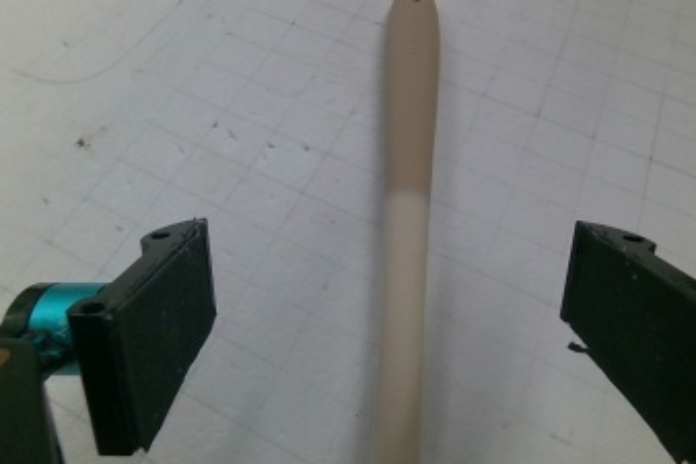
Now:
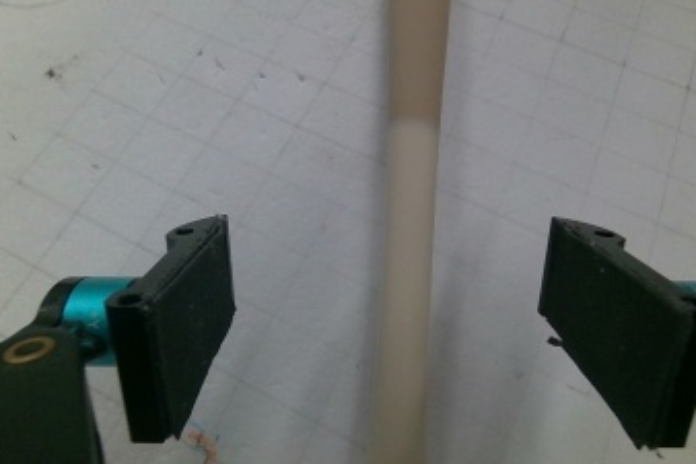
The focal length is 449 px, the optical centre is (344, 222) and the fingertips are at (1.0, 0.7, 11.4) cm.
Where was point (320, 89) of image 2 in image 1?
[323, 159]
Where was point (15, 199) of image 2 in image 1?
[45, 258]
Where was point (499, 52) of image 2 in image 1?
[483, 125]
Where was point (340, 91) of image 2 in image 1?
[341, 161]
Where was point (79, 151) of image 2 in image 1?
[104, 214]
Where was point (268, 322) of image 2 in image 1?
[276, 374]
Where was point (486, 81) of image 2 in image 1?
[472, 152]
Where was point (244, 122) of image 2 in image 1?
[254, 189]
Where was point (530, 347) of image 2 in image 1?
[515, 397]
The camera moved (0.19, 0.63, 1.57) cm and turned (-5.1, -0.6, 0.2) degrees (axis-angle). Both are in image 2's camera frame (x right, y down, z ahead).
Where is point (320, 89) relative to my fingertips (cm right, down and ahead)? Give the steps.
Match in image 1: (323, 159)
Lens distortion: small
With the camera's turn undone = (323, 159) rotated by (5.1, 0.6, -0.2) degrees = (327, 118)
Parallax in y = 118 - 89 = 29 px
Pixels from centre = 118 - 222 = -104 px
Depth = (focal length * move down - pixels from centre * move ahead) / parallax = (449 * 0.63 - (-104) * 1.57) / 29 = (282.87 - (-163.28)) / 29 = 446.15 / 29 = 15.4 cm
Right of the camera = (x - centre x) * depth / focal length = (320 - 344) * 15.4 / 449 = -0.8 cm
Down from the camera = (y - centre y) * depth / focal length = (89 - 222) * 15.4 / 449 = -4.6 cm
From the fingertips = (right, down, depth) - fingertips = (-0.8, -4.6, 15.4) - (1.0, 0.7, 11.4) = (-1.8, -5.3, 4.0) cm
Would the fingertips close on that exact spot? no
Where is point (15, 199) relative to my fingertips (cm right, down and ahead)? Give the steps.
Match in image 1: (45, 258)
Lens distortion: small
With the camera's turn undone = (45, 258) rotated by (5.1, 0.6, -0.2) degrees = (53, 219)
Parallax in x = 53 - 15 = 38 px
Pixels from centre = 53 - 344 = -291 px
Depth = (focal length * move right - pixels from centre * move ahead) / parallax = (449 * 0.19 - (-291) * 1.57) / 38 = (85.31 - (-456.87)) / 38 = 542.18 / 38 = 14.3 cm
Right of the camera = (x - centre x) * depth / focal length = (15 - 344) * 14.3 / 449 = -10.5 cm
Down from the camera = (y - centre y) * depth / focal length = (199 - 222) * 14.3 / 449 = -0.7 cm
From the fingertips = (right, down, depth) - fingertips = (-10.5, -0.7, 14.3) - (1.0, 0.7, 11.4) = (-11.5, -1.4, 2.9) cm
Would the fingertips close on that exact spot? no
